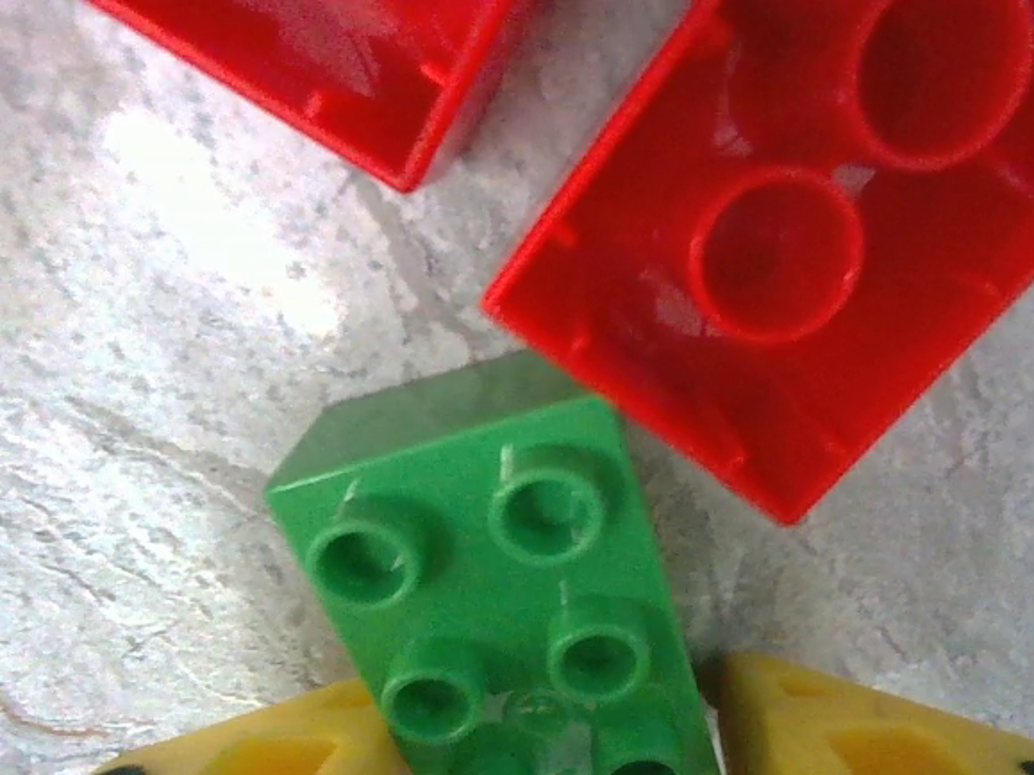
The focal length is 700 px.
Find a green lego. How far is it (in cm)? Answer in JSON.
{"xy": [461, 516], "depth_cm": 6.3}
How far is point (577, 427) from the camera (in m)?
0.06
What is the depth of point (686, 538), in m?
0.09
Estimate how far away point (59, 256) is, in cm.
6.9
